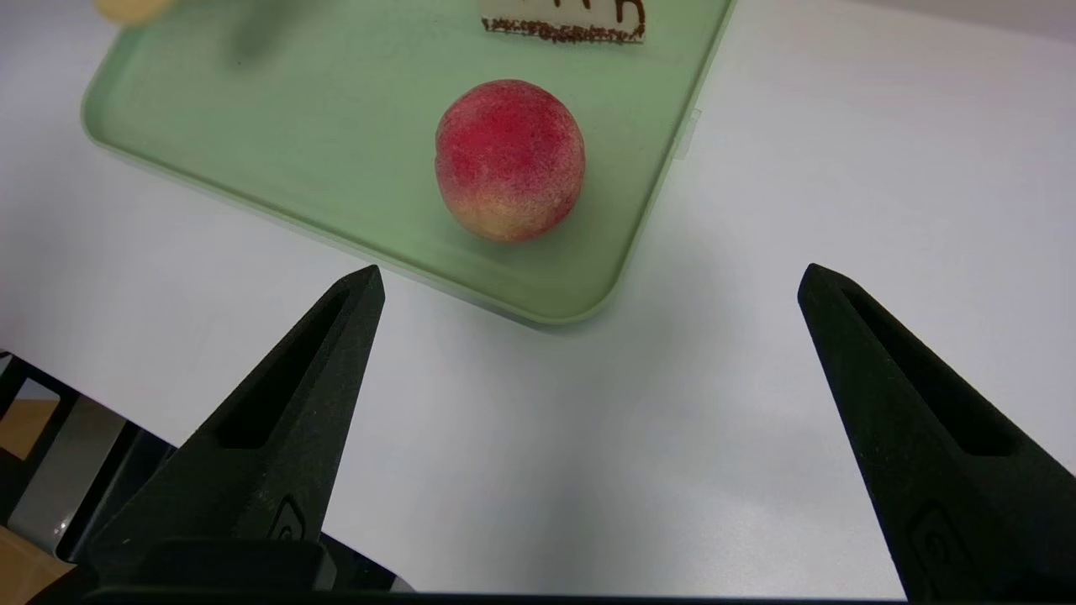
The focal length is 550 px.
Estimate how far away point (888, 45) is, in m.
0.28
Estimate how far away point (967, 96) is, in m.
0.27
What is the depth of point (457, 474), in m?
0.28
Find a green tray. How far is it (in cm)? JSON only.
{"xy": [278, 97], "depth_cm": 34.4}
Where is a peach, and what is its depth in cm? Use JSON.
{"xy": [509, 165], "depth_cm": 23.3}
